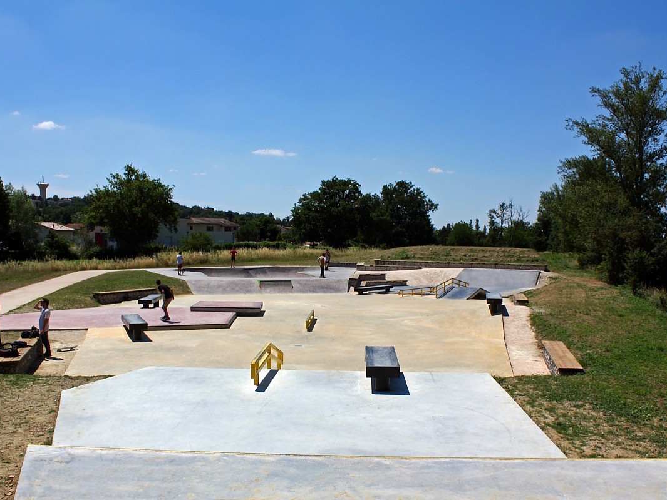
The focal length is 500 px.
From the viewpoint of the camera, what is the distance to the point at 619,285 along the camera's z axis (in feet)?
83.7

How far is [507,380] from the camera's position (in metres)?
9.27

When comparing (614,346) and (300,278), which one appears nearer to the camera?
(614,346)

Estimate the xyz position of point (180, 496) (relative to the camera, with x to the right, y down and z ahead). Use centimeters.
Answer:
(-142, 229, 461)

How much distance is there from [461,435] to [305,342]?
6.95 meters

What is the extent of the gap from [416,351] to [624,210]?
70.7 ft

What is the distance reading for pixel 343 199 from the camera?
2589 inches

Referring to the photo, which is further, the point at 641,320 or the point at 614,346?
the point at 641,320

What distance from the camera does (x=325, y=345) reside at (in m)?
12.8

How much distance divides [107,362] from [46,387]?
2385mm

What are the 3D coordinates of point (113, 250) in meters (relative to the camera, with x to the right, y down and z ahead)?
(-21.85, 0.01, 49.21)

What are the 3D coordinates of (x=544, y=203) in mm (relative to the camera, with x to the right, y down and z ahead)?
(27518, -6038, 66147)

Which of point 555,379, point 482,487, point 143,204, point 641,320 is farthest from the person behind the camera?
point 143,204

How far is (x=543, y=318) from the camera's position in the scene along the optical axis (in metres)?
15.3

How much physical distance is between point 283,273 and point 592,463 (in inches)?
1001

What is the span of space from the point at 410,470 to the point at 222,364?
21.0 ft

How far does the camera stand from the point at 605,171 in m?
36.1

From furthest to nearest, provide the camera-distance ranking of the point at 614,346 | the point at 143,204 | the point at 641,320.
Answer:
the point at 143,204
the point at 641,320
the point at 614,346

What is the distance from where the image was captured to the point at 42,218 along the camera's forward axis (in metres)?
68.9

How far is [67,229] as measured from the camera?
243 ft

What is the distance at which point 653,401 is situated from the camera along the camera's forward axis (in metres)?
7.72

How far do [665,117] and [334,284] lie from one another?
26.0 metres

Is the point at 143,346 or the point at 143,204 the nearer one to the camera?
the point at 143,346
